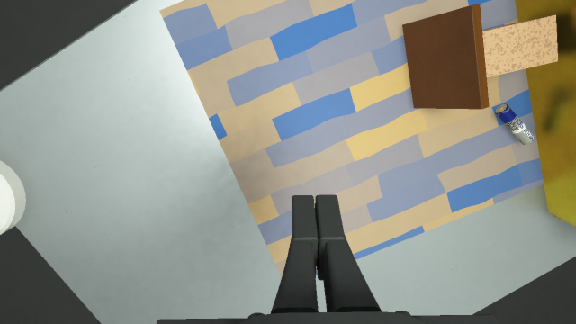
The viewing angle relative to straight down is 14°.
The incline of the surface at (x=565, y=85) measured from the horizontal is 90°.
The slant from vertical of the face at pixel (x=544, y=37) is 90°.
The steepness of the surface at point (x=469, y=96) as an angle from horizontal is 70°.
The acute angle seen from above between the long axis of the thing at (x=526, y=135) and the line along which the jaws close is 44°.
